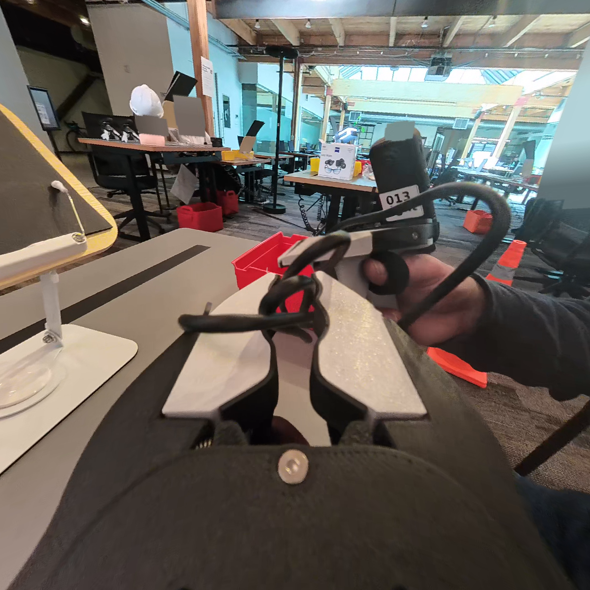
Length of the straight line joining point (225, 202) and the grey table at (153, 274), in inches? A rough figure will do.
124 inches
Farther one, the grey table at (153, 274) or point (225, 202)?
Point (225, 202)
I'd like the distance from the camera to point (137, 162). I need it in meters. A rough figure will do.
2.65 meters
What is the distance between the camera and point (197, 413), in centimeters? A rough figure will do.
6 centimeters
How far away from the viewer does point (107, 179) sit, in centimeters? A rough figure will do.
238 centimeters
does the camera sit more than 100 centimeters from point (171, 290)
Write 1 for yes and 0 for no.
0
